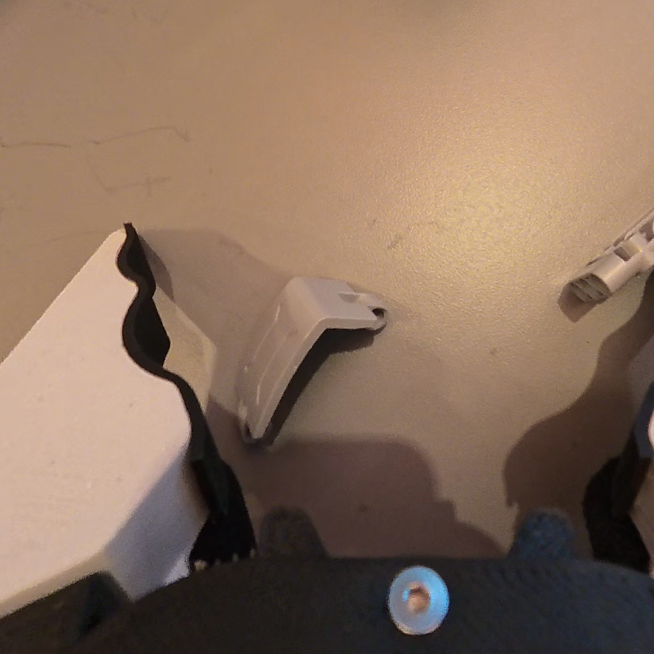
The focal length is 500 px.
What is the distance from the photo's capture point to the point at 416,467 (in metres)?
0.13

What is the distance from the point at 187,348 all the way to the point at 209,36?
9.3 cm

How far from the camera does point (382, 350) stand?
13.6cm

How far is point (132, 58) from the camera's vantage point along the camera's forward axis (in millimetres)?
154

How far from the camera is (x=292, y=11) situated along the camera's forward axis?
14.5 cm

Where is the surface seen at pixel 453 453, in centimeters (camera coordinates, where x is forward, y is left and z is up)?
(13.2, -3.4, -3.2)

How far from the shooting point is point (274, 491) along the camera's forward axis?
0.462 ft

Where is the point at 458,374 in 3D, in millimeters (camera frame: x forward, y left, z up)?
(132, -36, -12)

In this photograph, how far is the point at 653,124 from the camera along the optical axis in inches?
4.81

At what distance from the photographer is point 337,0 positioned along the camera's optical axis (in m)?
0.14

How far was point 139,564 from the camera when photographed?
71 mm

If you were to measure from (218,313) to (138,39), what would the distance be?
88mm

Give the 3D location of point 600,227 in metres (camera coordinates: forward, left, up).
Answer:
(0.125, -0.077, 0.027)

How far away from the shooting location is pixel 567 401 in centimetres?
12.6
